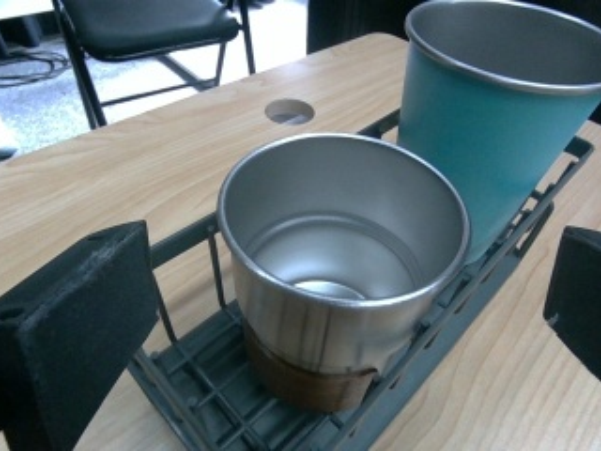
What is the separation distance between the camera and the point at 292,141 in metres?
0.151

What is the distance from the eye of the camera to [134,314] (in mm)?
83

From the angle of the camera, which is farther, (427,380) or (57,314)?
(427,380)

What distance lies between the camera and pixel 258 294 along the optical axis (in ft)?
0.374

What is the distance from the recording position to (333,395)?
147mm

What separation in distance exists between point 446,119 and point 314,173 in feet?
0.182

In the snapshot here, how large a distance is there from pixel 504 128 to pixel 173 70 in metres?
1.739

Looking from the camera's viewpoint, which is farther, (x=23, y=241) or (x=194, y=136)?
(x=194, y=136)

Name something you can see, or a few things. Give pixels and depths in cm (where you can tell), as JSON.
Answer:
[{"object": "wire rack", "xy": [402, 399]}, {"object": "teal cup", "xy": [494, 121], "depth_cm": 14.5}, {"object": "steel cup", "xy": [340, 273], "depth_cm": 18.1}]

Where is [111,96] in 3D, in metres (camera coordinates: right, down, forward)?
(-0.684, -0.467, 1.494)

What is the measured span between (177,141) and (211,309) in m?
0.178

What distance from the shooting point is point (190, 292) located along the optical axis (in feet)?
0.839

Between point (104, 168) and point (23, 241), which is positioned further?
point (104, 168)

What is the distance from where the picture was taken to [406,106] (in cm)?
17.6

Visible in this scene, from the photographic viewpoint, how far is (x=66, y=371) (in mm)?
64

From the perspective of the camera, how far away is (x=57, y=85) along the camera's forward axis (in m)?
1.578

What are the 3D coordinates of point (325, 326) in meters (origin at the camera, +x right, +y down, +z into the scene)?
(0.007, 0.027, 0.109)

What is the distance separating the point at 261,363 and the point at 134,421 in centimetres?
9.6
